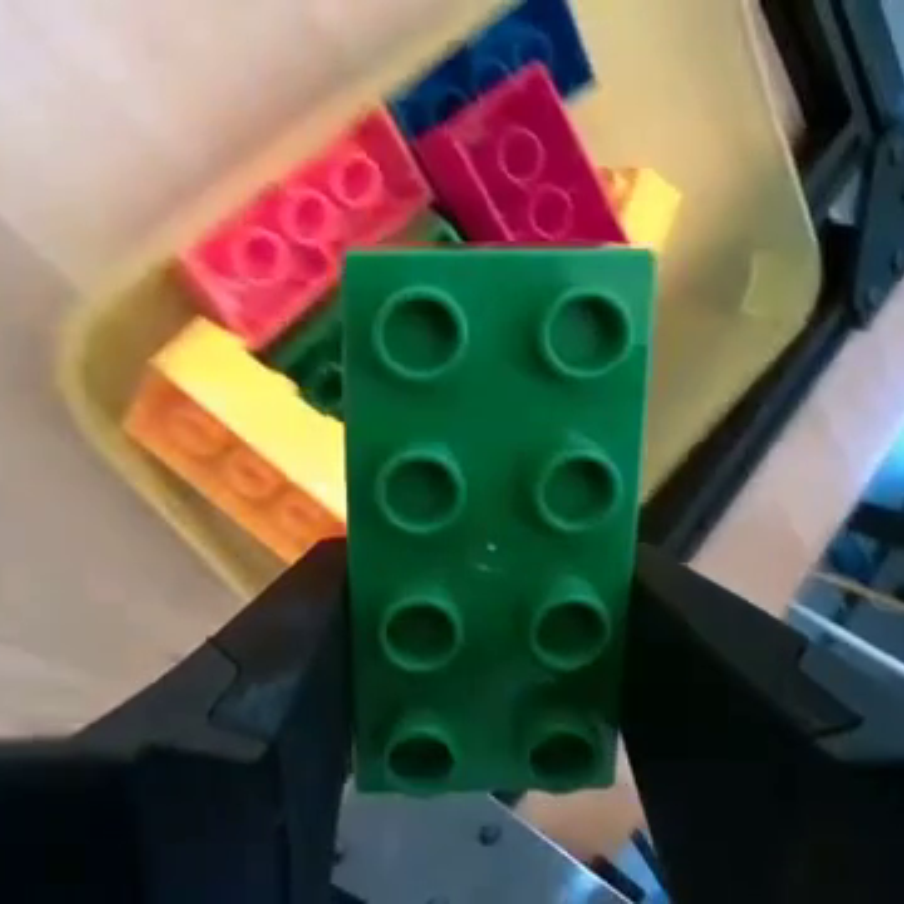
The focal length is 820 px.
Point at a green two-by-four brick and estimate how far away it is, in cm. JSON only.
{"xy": [488, 538], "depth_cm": 8.8}
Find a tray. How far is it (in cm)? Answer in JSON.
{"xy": [136, 460], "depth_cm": 21.4}
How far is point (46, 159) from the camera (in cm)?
18.7
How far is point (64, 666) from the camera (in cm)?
21.6
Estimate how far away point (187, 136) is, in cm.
20.2
